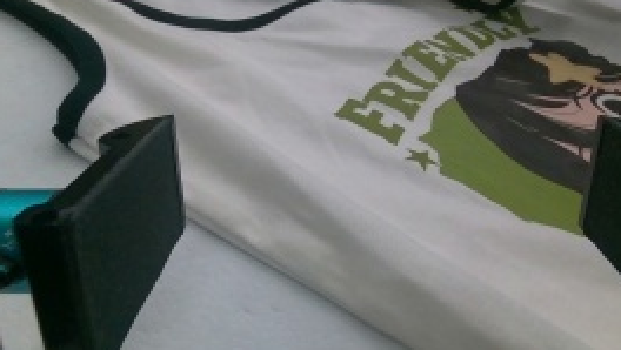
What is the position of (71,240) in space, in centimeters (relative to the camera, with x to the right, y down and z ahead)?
(-2.9, 0.8, 6.5)

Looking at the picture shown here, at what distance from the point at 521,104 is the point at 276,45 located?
12.3cm

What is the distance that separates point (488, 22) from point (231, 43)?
154 mm

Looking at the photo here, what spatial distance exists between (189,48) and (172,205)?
0.523 feet

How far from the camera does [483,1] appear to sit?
302mm

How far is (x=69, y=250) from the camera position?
0.212 feet

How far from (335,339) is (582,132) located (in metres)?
0.15

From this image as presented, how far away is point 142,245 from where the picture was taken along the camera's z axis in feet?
0.28

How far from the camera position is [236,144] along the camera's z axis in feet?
0.64

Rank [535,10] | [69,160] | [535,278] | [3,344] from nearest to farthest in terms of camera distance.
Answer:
[3,344] < [535,278] < [69,160] < [535,10]

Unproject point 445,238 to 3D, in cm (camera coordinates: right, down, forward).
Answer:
(4.5, 2.1, 17.0)

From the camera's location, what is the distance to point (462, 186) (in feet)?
0.61

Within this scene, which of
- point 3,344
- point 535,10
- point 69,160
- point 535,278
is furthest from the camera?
point 535,10

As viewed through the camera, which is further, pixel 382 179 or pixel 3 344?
pixel 382 179

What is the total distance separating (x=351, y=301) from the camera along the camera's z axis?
0.487 feet

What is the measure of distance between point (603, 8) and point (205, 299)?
33.7 cm

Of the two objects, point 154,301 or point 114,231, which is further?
point 154,301

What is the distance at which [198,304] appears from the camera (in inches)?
5.68

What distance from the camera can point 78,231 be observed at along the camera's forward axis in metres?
0.07

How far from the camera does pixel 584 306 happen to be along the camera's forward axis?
152 mm

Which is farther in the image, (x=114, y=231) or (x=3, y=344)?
(x=3, y=344)

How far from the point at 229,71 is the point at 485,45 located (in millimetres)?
141

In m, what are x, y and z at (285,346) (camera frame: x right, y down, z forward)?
(-0.006, 0.045, 0.137)
